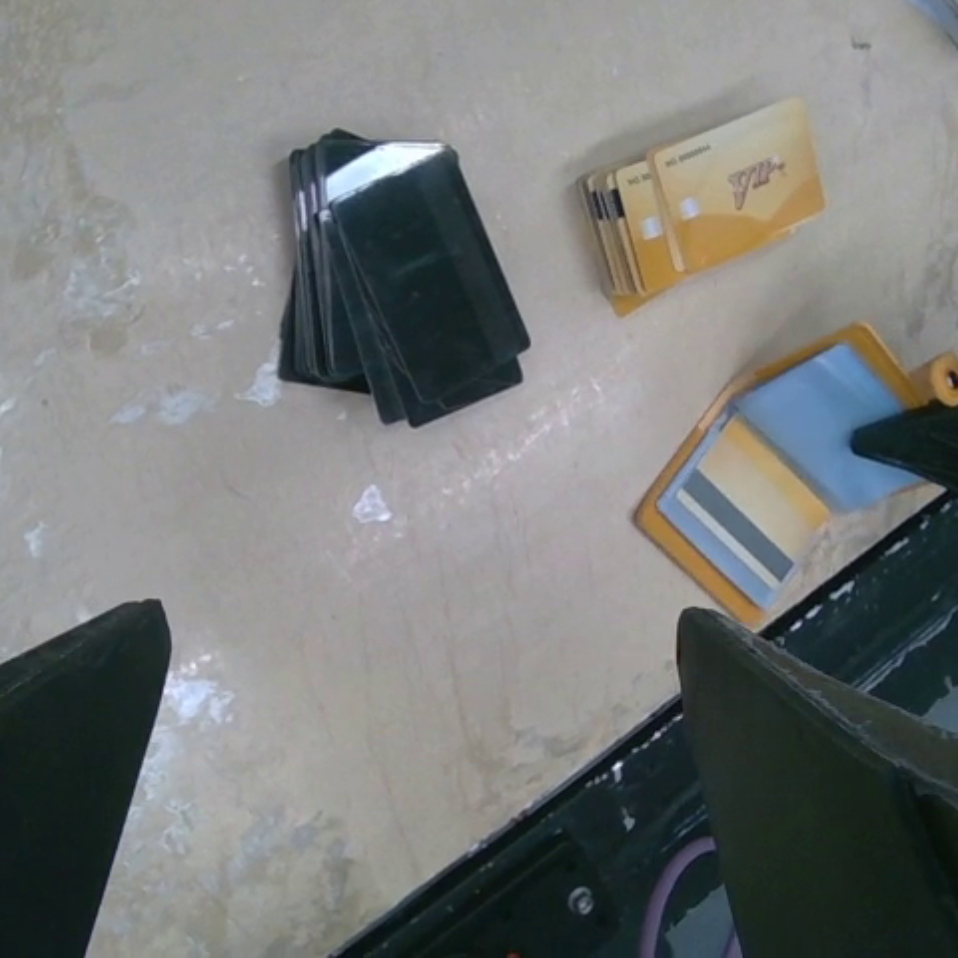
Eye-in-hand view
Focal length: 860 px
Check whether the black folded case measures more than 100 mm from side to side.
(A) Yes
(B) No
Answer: (B)
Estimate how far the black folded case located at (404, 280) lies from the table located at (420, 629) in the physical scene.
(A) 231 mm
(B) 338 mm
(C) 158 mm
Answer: (C)
